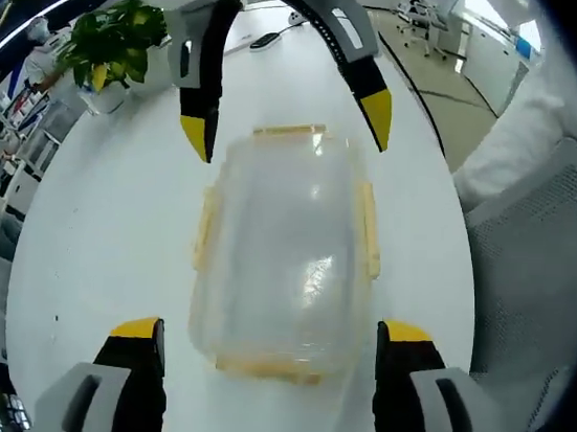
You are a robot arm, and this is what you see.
- Estimate the camera's range to the point at (254, 162). No need to be exact. Spell it out.
- ten inches
- Tell me the distance from the viewpoint to the container located at (287, 250). No need to be exact. Spell it out.
- eight inches
- How far away does the point at (175, 183) sit from the point where this was shot? No need to be exact. Spell it out.
- eleven inches
- What's the additional depth of the point at (431, 78) compared with the point at (94, 297)? No need to be exact. Spell it out.
- forty-nine inches
